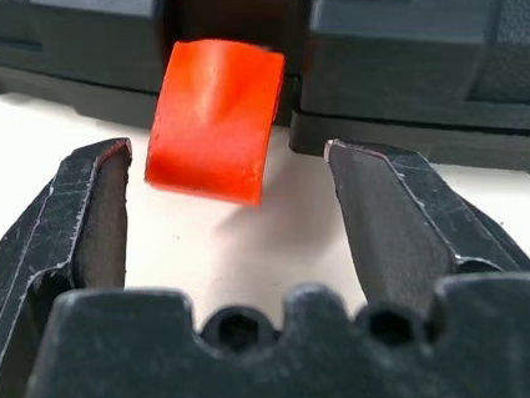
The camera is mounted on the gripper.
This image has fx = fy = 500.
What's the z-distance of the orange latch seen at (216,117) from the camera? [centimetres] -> 11.8 cm.
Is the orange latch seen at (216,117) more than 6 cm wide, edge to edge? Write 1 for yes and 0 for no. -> 0
